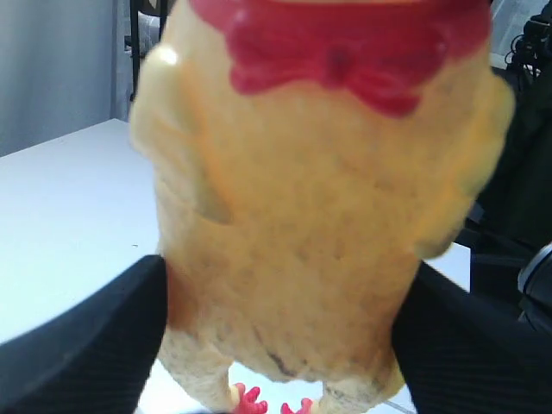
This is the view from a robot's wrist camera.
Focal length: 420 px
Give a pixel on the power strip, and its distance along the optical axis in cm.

Not found.

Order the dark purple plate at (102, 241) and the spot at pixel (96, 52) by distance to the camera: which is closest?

Dark purple plate not visible.

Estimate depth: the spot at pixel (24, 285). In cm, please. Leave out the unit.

42.6

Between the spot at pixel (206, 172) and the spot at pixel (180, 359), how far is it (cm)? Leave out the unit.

5.8

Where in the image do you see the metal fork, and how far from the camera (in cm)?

Not in frame.

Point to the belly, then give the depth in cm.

(319, 238), 8.3cm

